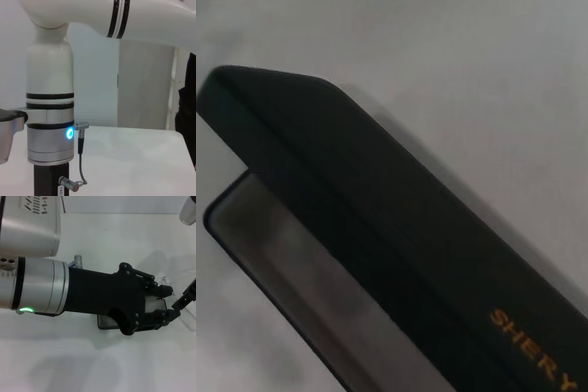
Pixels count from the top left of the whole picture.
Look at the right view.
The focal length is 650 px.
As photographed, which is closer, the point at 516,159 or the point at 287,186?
the point at 287,186

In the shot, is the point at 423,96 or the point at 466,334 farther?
the point at 423,96

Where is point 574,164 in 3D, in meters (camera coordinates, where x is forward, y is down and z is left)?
(0.262, -0.013, -0.075)

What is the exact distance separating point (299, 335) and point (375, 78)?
11.7 centimetres

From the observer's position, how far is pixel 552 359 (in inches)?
7.30

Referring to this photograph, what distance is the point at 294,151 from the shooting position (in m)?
0.207

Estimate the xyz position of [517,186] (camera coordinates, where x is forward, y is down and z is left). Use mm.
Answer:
(265, -4, -52)

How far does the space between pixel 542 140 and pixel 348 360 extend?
120 millimetres

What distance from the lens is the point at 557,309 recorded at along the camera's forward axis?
0.217 metres

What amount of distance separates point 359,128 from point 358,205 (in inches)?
2.40

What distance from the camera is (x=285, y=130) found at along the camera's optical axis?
0.211 metres

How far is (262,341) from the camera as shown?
0.274m

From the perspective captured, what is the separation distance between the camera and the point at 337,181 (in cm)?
20.4

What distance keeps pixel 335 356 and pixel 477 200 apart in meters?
0.085

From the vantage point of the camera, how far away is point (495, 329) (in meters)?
0.184

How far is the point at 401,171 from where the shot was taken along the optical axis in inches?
9.52

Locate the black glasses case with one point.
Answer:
(402, 282)
